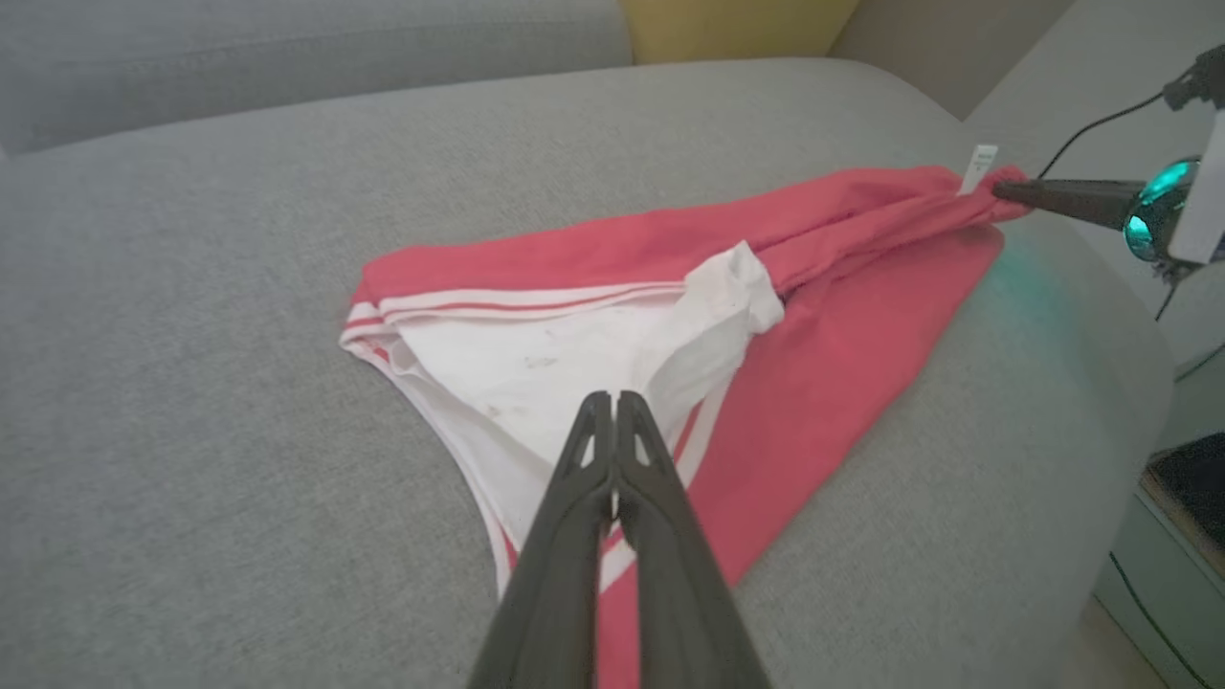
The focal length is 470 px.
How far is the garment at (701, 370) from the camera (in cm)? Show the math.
Real size ≈ 17.2 cm
Endpoints: (673, 209), (738, 578)
Size in pixels = √((738 - 673)² + (578 - 209)²) = 375 px
Depth = focal length × real size / size in pixels = 470 × 17.2 / 375 = 21.6 cm
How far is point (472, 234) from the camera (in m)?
0.226
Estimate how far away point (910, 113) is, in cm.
48.3
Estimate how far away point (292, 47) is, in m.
0.341
